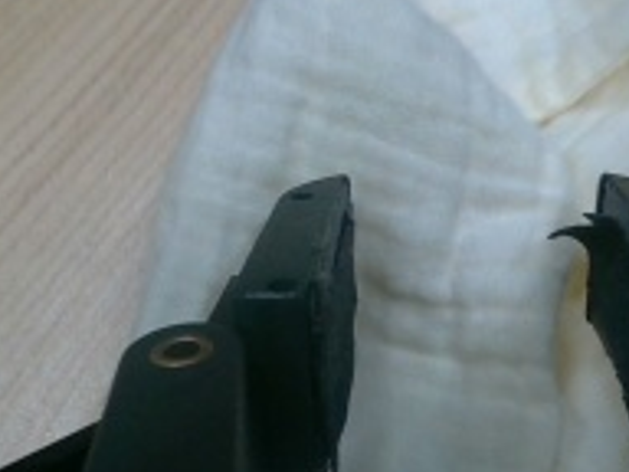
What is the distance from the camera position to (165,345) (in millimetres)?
72

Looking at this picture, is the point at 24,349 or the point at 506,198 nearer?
the point at 506,198

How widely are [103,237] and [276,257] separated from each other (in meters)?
0.069

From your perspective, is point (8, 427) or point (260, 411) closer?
point (260, 411)

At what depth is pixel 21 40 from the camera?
0.156 m

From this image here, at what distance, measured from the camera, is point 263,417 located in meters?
0.073

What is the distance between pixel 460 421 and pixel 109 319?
0.210 feet

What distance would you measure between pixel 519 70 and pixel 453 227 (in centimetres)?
3.7

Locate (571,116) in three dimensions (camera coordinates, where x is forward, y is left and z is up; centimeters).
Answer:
(11.8, -4.4, 2.1)

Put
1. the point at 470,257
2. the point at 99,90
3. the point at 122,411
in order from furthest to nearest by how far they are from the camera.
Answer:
the point at 99,90 → the point at 470,257 → the point at 122,411

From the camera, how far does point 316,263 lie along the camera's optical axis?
74mm

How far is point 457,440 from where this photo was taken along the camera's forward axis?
0.339 feet

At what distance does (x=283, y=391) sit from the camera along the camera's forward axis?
72 mm

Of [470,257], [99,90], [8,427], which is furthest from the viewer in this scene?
[99,90]

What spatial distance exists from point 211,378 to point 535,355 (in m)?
0.055

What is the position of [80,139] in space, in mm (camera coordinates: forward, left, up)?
(146, 44, 19)

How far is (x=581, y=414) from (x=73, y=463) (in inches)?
2.97

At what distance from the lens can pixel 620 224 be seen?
0.267 feet

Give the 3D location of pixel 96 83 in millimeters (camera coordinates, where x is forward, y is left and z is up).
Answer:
(151, 43, 30)

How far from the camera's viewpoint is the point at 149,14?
0.157 m

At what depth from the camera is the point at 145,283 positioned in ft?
0.428

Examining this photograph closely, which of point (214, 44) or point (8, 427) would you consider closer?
point (8, 427)

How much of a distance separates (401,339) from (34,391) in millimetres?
63
